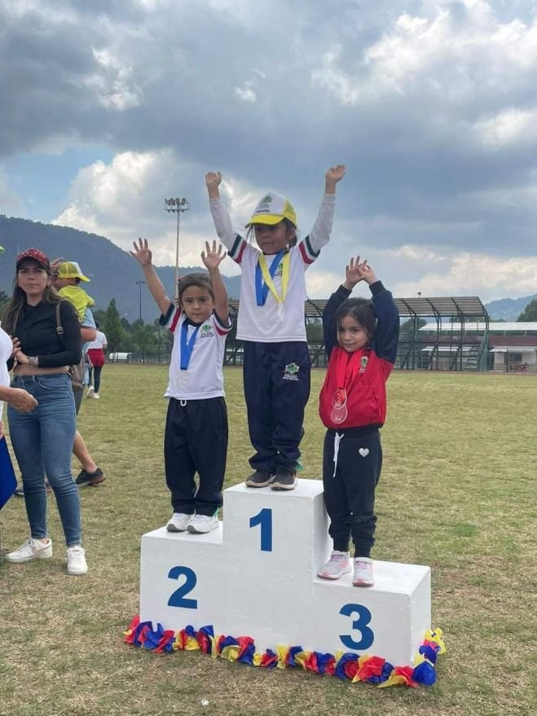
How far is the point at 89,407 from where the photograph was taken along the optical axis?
44.9 feet

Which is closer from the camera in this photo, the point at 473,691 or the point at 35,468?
the point at 473,691

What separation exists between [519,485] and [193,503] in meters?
4.40

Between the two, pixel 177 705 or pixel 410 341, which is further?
pixel 410 341

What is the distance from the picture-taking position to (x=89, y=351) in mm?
13211

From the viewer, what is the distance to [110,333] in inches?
2330

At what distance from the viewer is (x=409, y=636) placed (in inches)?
116

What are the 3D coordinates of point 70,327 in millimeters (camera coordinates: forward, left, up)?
(4258, 1276, 194)

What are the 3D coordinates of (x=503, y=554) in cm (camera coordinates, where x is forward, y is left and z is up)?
(462, -164, -137)

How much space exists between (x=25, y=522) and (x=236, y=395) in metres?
12.0

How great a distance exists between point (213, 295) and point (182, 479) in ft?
3.43

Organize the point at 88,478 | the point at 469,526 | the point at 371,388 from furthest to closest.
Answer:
the point at 88,478 → the point at 469,526 → the point at 371,388

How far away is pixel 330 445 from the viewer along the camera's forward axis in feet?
10.9

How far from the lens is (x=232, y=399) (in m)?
16.1

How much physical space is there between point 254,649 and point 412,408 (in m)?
12.5

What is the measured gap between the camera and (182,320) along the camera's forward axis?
12.4ft

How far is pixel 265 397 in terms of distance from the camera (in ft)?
11.8

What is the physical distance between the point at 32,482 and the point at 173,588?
4.99 ft

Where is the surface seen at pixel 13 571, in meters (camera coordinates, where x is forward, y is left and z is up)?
(4.25, 1.64, -1.37)

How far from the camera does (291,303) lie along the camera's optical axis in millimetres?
3557

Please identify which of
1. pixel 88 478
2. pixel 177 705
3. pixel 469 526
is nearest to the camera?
pixel 177 705

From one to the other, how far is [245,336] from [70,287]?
2.94 meters

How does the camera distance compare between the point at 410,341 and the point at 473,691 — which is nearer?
the point at 473,691
